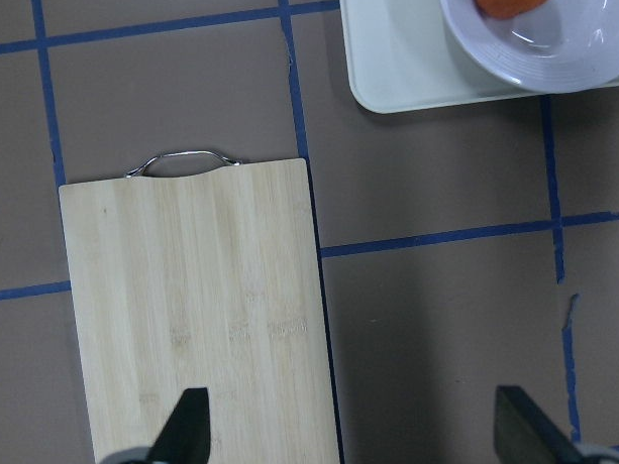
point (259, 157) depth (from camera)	459 millimeters
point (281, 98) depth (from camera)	457 millimeters
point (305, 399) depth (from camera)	462 millimeters
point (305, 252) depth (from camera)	457 millimeters
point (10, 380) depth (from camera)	475 millimeters
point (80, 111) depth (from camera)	460 millimeters
